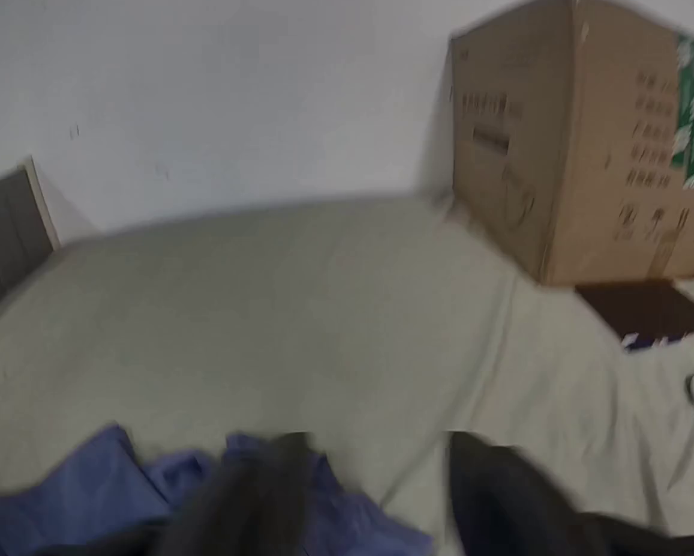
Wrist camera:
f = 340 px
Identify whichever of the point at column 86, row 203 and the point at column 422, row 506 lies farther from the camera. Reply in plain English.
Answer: Of the point at column 86, row 203 and the point at column 422, row 506, the more distant from the viewpoint is the point at column 86, row 203.
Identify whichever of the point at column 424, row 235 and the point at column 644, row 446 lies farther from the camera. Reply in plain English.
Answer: Of the point at column 424, row 235 and the point at column 644, row 446, the more distant from the viewpoint is the point at column 424, row 235.
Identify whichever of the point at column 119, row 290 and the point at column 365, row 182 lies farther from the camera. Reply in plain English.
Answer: Of the point at column 119, row 290 and the point at column 365, row 182, the more distant from the viewpoint is the point at column 365, row 182.
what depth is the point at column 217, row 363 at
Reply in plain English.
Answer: From where the picture was taken, the point at column 217, row 363 is about 42.3 cm away.
